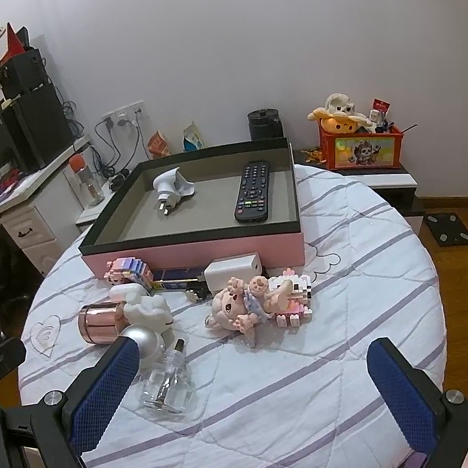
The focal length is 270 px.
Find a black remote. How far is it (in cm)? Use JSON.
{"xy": [253, 192], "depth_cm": 38.3}
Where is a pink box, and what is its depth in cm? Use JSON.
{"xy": [177, 253], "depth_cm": 29.7}
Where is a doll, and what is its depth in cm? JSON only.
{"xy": [240, 307], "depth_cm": 23.8}
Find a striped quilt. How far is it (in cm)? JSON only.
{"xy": [279, 423], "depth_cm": 18.6}
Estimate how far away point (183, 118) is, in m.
1.111
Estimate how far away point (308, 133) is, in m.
1.148
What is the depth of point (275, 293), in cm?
23.4
